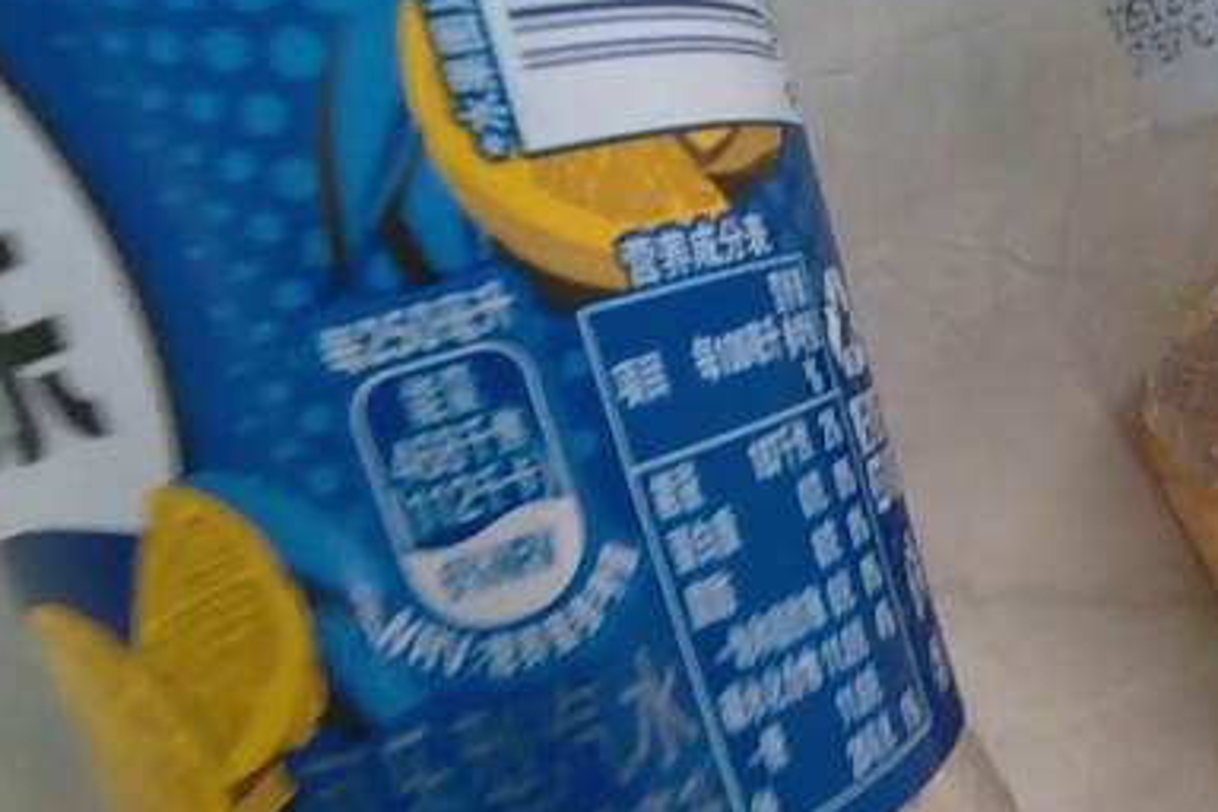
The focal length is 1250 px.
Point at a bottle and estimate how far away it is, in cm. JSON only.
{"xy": [334, 207], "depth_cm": 5.7}
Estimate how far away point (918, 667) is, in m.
0.076
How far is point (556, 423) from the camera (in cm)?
6.0
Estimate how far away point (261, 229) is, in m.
0.056
